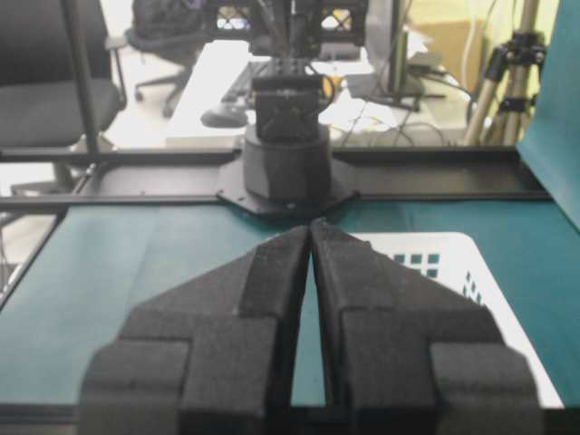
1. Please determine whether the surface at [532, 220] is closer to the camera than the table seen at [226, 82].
yes
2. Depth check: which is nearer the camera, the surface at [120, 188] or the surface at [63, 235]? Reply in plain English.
Going with the surface at [63, 235].
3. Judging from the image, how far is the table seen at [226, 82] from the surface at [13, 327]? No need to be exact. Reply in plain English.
About 86 cm.
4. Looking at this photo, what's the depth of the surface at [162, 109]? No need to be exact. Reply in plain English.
Depth: 260 cm.
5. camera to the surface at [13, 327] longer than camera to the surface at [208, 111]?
no
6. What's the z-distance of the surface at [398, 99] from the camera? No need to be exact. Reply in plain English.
The camera is 127 cm from the surface at [398, 99].
